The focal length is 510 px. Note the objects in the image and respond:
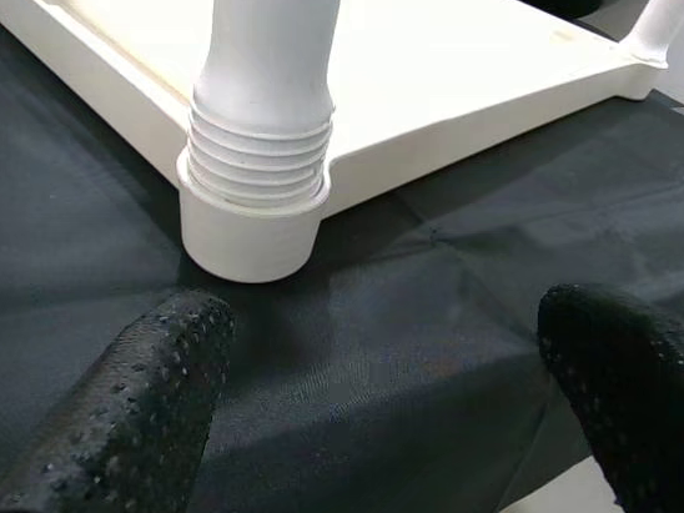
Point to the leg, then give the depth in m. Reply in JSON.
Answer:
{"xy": [263, 151], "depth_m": 0.159}

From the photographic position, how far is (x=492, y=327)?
0.664ft

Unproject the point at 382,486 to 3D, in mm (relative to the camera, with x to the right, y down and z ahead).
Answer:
(14, 76, 165)

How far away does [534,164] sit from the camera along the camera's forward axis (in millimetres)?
333

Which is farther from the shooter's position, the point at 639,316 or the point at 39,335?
the point at 39,335

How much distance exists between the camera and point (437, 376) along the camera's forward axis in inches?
7.03

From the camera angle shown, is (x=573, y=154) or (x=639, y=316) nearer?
(x=639, y=316)

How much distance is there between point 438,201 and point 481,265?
0.169ft

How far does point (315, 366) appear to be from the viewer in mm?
173

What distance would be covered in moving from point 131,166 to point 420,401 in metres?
0.17

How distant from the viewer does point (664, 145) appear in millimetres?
419

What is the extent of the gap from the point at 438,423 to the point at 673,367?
111 mm

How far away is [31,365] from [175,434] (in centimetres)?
11.0

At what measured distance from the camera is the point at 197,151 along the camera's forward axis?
0.17 metres

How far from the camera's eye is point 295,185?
0.17 meters

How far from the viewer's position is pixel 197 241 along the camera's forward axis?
0.19m

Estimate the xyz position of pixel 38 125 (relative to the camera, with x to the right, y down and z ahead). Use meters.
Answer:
(-0.154, -0.067, 0.258)

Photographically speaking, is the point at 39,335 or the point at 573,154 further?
the point at 573,154
